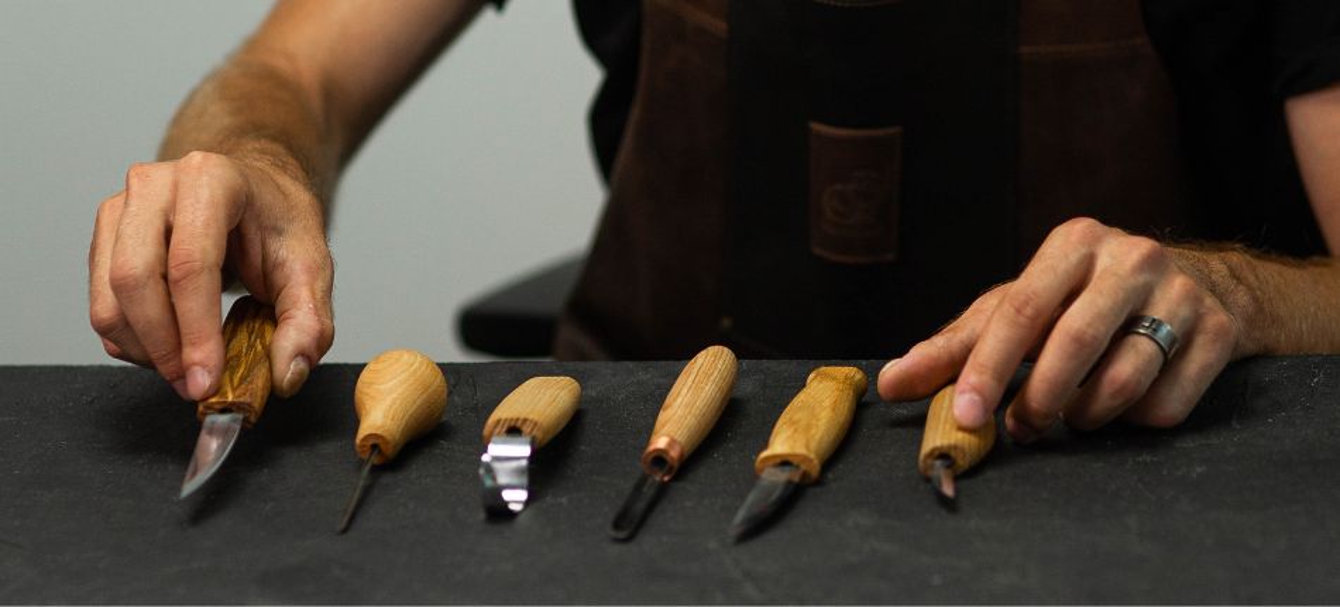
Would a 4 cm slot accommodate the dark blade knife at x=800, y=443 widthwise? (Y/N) Y.
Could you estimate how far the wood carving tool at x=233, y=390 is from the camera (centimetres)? About 107.9 cm from the camera.
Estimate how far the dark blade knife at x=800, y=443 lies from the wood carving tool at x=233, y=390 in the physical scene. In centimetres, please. ~27.0 cm
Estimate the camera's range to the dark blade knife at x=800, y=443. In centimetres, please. Approximately 101.3 cm.
